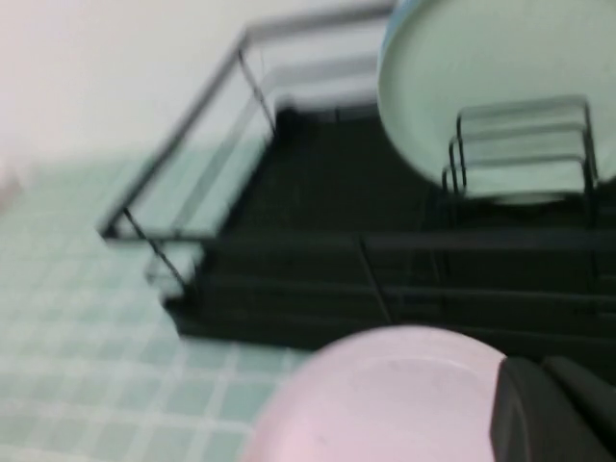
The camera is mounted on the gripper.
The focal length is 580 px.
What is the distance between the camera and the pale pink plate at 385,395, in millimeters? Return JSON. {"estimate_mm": 367}
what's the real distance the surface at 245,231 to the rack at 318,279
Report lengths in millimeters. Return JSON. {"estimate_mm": 106}
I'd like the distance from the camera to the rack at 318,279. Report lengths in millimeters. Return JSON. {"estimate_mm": 469}
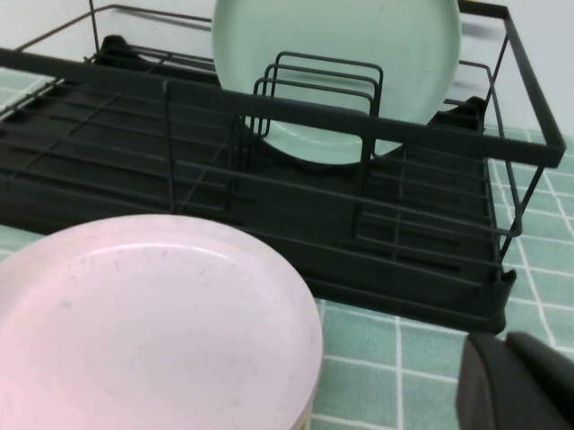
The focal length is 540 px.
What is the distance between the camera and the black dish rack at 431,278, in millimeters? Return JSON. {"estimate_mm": 358}
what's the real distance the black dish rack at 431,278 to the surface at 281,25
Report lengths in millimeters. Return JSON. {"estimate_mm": 237}
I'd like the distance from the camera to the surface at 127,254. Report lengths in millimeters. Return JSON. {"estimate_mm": 334}
